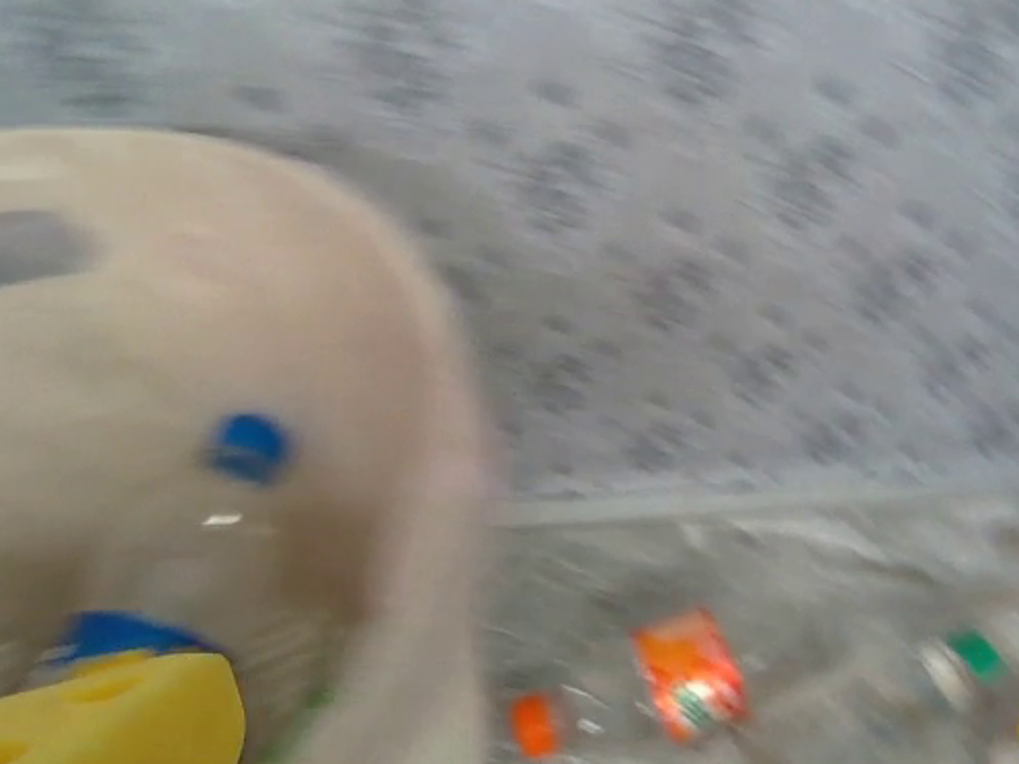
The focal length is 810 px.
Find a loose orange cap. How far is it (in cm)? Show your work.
Position in the image: (536, 726)
Opposite edges: (531, 693), (539, 758)
Apparent size = √((539 − 531)² + (758 − 693)²) = 65 px
Actual size ≈ 3.2 cm
Distance from the camera = focal length × actual size / apparent size = 810 × 3.2 / 65 = 39.9 cm
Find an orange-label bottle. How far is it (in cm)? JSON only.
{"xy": [689, 674], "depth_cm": 39.5}
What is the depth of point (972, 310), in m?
0.440
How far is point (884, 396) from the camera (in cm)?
49.1
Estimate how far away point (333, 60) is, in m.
0.306
